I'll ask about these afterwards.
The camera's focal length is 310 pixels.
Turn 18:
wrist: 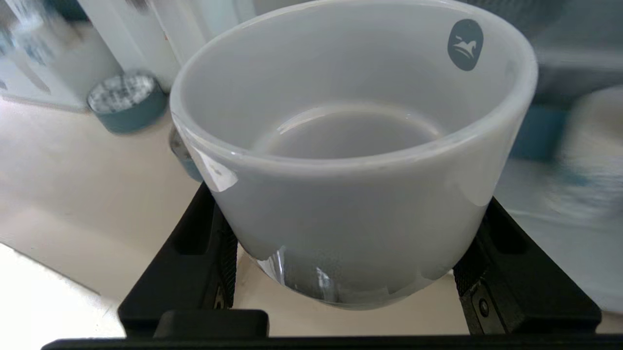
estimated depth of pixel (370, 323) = 31.8 cm
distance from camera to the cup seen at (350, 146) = 12.2 cm
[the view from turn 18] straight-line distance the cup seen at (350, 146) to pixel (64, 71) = 67.8 cm
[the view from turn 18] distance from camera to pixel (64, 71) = 57.6 cm
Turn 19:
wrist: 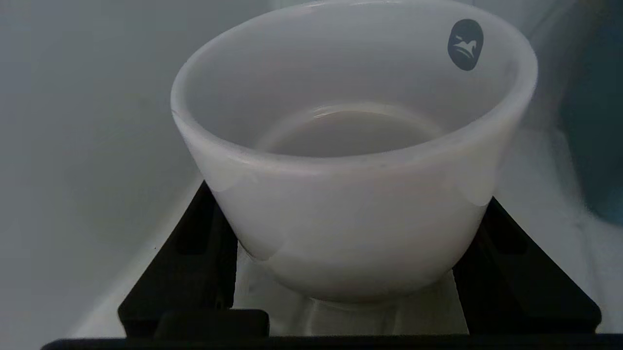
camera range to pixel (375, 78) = 11.9 cm
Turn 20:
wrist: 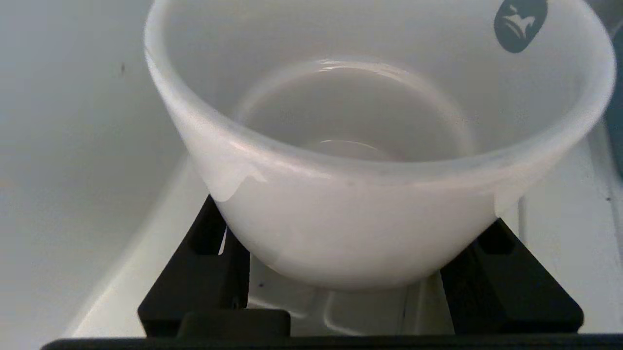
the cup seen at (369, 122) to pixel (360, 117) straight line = 0.4 cm
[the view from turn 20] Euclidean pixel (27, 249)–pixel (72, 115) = 5.9 cm
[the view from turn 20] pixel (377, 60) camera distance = 11.8 cm
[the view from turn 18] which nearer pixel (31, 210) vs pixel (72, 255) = Pixel (72, 255)
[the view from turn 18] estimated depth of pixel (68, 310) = 38.1 cm
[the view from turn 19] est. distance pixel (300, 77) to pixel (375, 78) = 2.9 cm
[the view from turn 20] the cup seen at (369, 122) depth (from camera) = 12.8 cm
